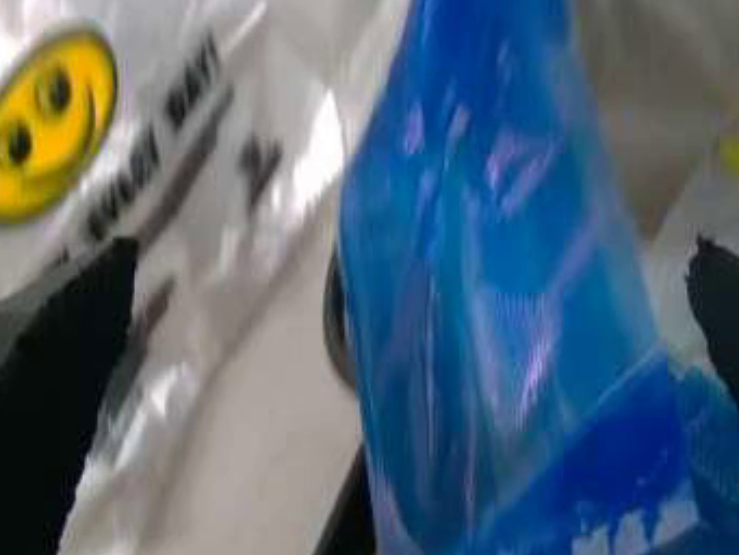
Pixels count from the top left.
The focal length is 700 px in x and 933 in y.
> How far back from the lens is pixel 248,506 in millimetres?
Roughly 527 millimeters
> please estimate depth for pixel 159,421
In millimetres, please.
Roughly 474 millimeters
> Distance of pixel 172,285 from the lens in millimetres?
Roughly 475 millimeters
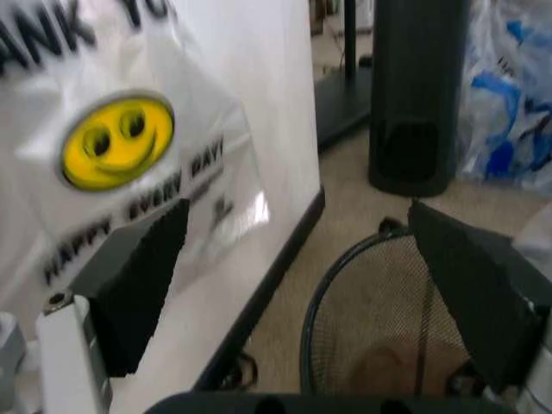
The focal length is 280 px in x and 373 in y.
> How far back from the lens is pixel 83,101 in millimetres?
Roughly 254 millimeters
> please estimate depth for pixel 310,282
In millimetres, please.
Roughly 626 millimeters
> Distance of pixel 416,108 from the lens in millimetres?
Roughly 679 millimeters
